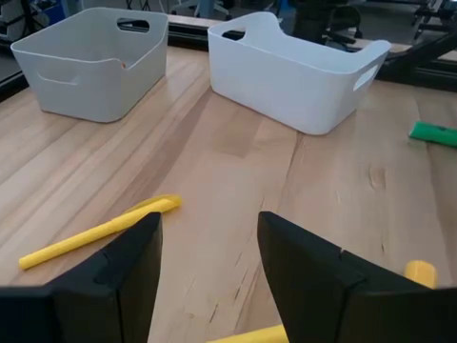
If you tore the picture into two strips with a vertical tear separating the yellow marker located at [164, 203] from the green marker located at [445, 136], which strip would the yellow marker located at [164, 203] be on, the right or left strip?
left
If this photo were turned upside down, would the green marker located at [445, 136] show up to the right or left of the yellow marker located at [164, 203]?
left
